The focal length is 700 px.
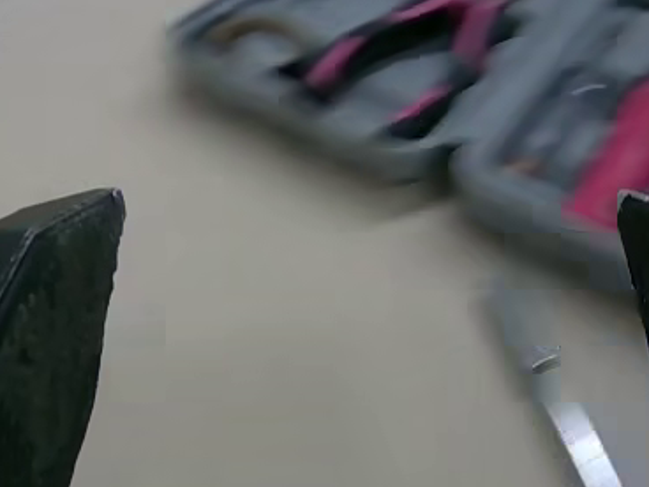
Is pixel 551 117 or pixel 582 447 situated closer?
pixel 582 447

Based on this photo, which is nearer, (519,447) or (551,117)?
(519,447)

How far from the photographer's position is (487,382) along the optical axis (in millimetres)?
190

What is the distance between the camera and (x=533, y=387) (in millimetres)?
188

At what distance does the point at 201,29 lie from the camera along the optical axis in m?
0.30

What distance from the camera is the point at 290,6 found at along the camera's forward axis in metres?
0.33

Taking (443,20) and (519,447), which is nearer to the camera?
(519,447)

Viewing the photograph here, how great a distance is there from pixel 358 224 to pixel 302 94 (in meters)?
0.07

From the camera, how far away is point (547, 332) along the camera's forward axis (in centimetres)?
20.1

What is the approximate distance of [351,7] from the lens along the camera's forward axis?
32.6 centimetres

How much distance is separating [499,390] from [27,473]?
0.14 meters

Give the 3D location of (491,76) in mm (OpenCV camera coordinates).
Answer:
(68, -68, 282)

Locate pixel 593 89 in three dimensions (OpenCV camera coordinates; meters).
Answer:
(0.108, -0.062, 0.275)

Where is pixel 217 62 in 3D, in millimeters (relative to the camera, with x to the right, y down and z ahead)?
(-43, -73, 280)

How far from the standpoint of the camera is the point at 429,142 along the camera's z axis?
249 mm

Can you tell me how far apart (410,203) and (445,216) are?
0.01 m

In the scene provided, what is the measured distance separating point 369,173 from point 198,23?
11.4 centimetres

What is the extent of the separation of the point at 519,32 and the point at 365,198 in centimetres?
11.8

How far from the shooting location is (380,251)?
22.4cm

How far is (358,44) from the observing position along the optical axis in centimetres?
28.6

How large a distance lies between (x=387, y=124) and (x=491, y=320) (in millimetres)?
89
